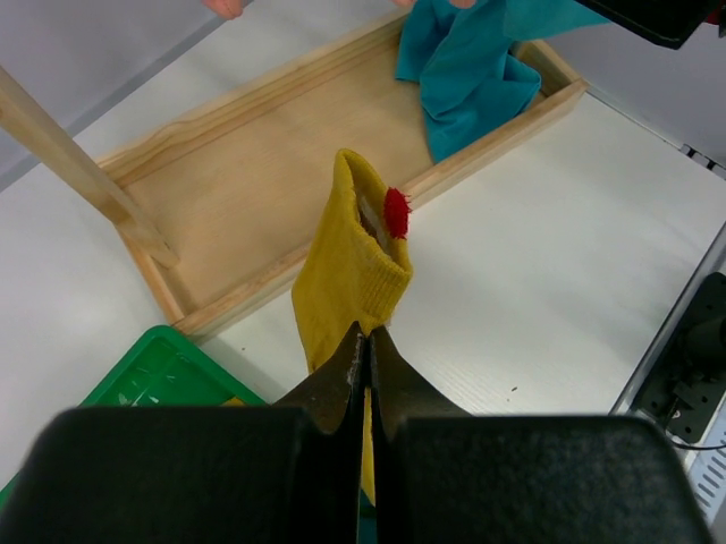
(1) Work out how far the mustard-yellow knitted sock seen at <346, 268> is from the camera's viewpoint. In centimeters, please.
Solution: 14.1 centimetres
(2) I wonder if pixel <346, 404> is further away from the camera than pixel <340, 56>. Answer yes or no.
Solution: no
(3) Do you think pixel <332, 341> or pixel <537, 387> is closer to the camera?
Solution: pixel <332, 341>
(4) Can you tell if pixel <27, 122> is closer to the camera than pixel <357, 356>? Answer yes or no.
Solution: no
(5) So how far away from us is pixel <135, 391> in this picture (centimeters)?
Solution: 44.0 centimetres
